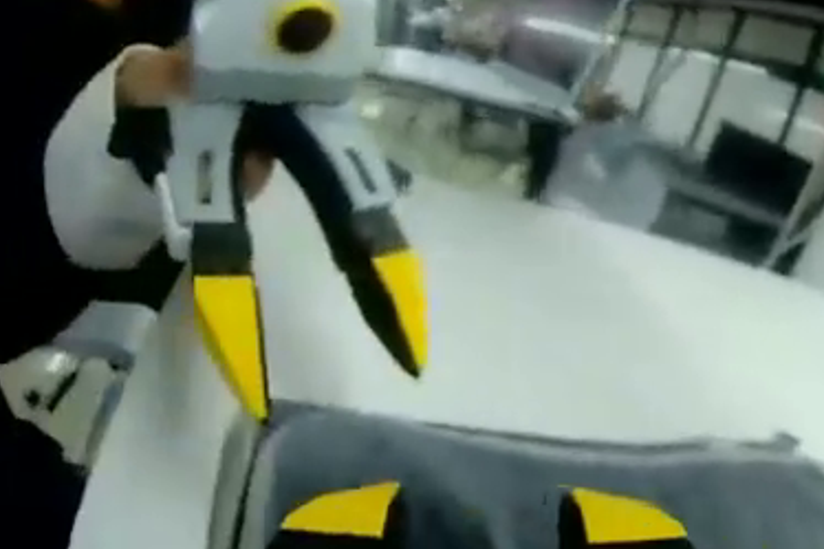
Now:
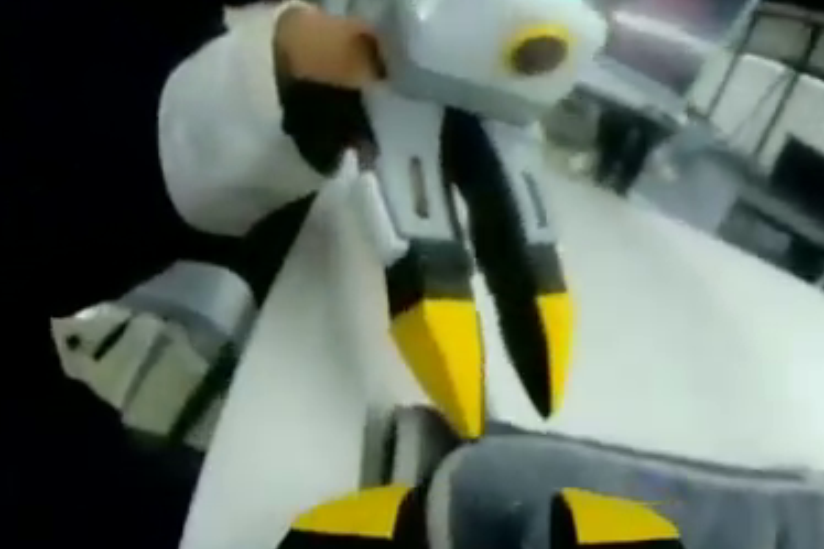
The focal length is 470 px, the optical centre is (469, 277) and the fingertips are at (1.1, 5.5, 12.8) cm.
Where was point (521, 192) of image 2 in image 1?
[343, 166]
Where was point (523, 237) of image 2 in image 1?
[348, 204]
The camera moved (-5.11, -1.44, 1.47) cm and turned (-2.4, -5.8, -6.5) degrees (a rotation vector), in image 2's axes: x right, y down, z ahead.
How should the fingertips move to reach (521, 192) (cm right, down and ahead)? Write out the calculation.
In image 1: (343, 166)
Lens distortion: small
Corrected for the turn = (343, 166) rotated by (2.4, 5.8, 6.5) degrees = (406, 137)
Parallax in x = 406 - 521 = -115 px
Pixels from centre = 406 - 469 = -63 px
Depth = (focal length · move right - pixels from centre · move ahead) / parallax = (470 · (-5.11) - (-63) · 1.47) / (-115) = (-2401.7 - (-92.61)) / (-115) = -2309.09 / (-115) = 20.1 cm
Right of the camera = (x - centre x) · depth / focal length = (521 - 469) · 20.1 / 470 = 2.2 cm
Down from the camera = (y - centre y) · depth / focal length = (192 - 277) · 20.1 / 470 = -3.6 cm
From the fingertips = (right, down, depth) - fingertips = (2.2, -3.6, 20.1) - (1.1, 5.5, 12.8) = (1.1, -9.1, 7.3) cm
Between the fingers? no
